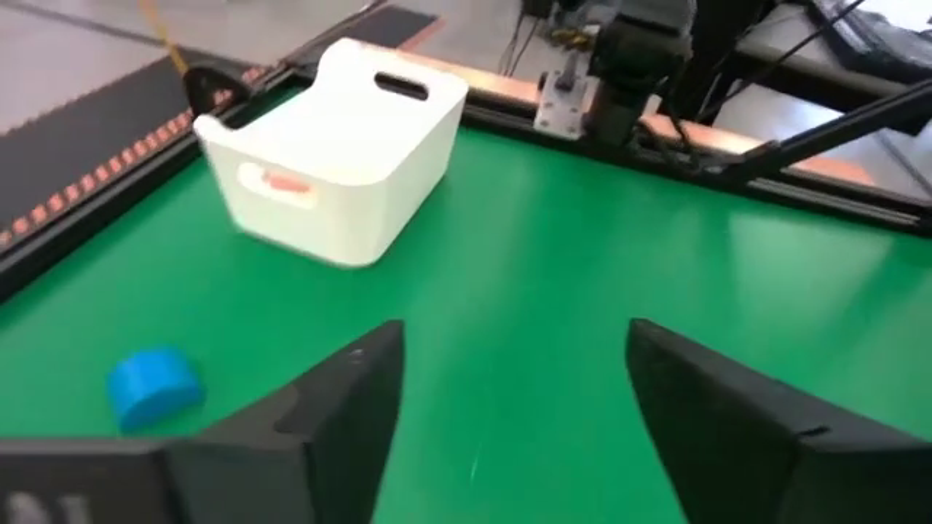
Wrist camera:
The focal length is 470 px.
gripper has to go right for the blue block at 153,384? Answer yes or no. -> no
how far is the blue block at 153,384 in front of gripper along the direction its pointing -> approximately 10.3 cm
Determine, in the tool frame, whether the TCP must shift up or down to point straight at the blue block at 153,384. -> down
